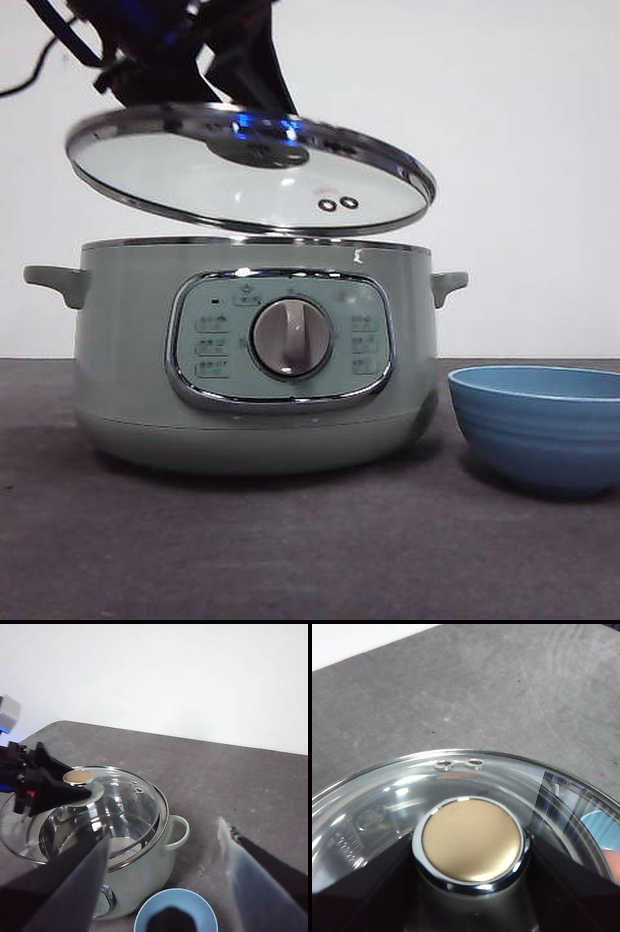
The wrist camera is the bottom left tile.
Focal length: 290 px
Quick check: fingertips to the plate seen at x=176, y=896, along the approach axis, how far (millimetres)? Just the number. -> 242
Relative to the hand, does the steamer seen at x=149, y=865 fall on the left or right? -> left
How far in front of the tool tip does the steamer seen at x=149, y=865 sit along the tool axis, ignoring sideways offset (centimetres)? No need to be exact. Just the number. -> 24
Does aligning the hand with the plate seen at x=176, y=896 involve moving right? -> Yep.
